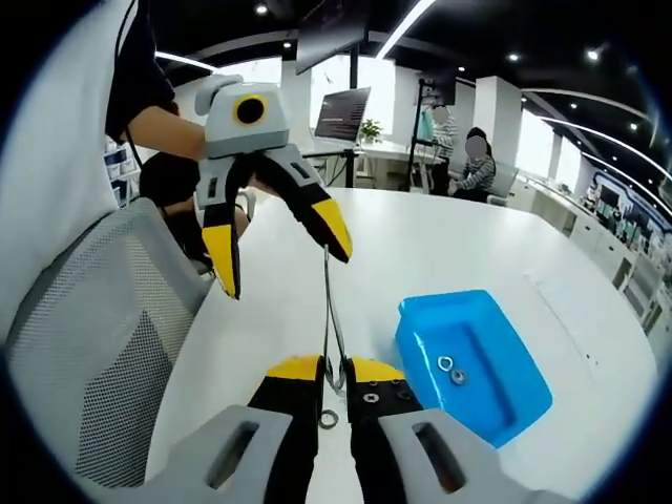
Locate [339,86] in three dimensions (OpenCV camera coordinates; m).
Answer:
(0.044, -3.210, 3.310)

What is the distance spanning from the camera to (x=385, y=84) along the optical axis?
10.620 ft

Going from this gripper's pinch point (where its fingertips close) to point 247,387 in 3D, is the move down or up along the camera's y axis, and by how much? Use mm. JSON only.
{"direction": "down", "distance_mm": 63}

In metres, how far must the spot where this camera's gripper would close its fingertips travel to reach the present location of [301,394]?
0.059

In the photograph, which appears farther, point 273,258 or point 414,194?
point 414,194

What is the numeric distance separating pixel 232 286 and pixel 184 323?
0.202 m

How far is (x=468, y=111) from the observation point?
3181 mm

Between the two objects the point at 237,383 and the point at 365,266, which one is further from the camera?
the point at 365,266

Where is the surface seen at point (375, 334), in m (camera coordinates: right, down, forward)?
(0.043, 0.088, 0.237)

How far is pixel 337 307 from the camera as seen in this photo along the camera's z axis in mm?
270

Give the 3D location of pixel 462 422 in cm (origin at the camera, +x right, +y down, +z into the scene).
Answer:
(11.7, 15.6, 13.8)

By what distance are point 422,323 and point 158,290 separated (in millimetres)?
325

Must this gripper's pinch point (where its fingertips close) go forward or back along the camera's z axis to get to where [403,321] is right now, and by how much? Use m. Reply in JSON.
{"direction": "forward", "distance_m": 0.076}

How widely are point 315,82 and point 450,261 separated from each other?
445.5cm

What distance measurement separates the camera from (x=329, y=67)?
308.9 centimetres

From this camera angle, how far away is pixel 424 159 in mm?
1950

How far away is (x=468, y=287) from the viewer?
0.307 meters

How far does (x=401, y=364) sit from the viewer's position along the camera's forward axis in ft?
0.663

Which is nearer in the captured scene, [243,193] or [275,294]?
[275,294]

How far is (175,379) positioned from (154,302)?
0.342ft

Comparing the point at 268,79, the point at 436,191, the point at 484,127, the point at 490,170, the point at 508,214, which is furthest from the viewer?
the point at 268,79

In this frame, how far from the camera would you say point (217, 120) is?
134 mm

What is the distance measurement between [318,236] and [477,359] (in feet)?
0.728

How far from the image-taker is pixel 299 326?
0.242m

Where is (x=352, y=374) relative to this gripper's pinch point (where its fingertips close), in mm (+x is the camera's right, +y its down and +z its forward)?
(3, -8, -35)

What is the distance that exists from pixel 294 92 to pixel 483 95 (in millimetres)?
3657

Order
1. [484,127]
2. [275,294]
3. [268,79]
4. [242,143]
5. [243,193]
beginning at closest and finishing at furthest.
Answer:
[242,143], [275,294], [243,193], [484,127], [268,79]
